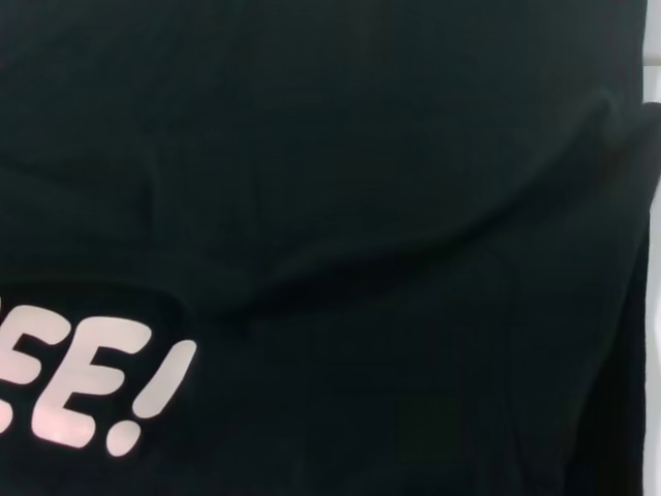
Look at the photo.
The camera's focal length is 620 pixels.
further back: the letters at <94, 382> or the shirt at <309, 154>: shirt
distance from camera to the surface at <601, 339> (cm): 21.7
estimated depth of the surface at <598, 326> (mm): 219
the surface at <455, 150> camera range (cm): 27.9
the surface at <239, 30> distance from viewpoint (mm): 364
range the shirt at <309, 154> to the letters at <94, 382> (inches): 5.4
